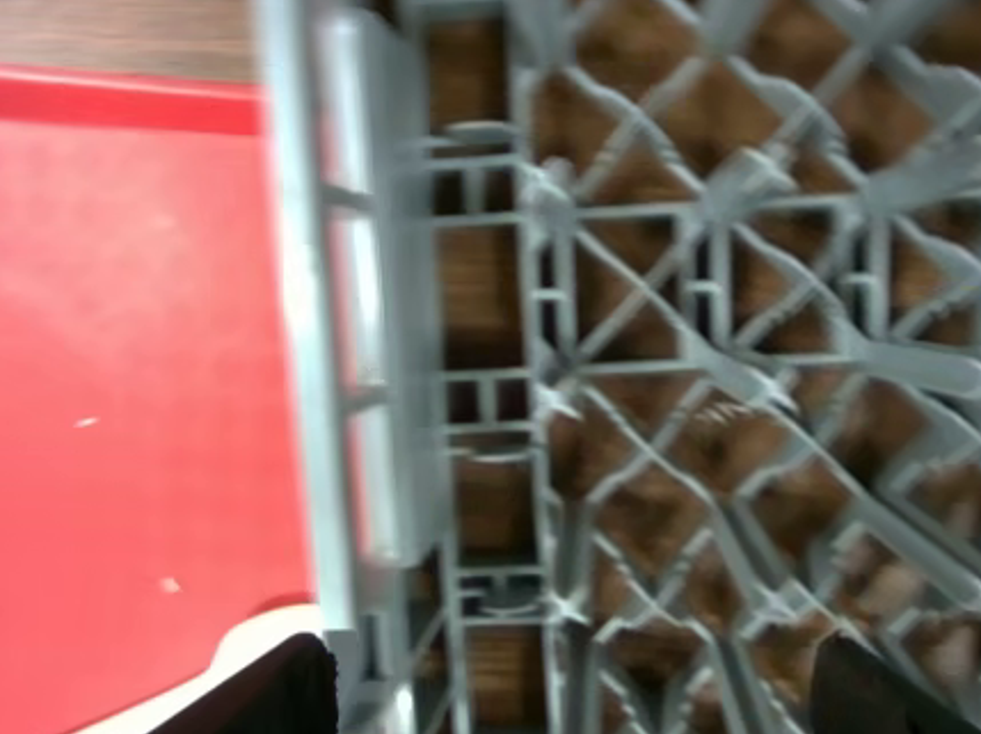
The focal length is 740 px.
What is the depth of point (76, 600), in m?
0.292
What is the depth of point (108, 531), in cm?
28.7
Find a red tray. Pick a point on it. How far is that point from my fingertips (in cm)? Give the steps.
Where the fingertips would meet: pixel (567, 670), depth ≈ 9.5 cm
Red tray: pixel (76, 527), depth ≈ 28.8 cm
Ahead = object depth − fingertip depth = 28.8 − 9.5 = 19.3 cm
Right of the fingertips ≈ -19.2 cm
Down from the fingertips ≈ 1.6 cm
Straight-line distance = √(ahead² + right² + down²) = √(19.3² + (-19.2)² + 1.6²) = 27.3 cm
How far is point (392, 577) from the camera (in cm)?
21.4
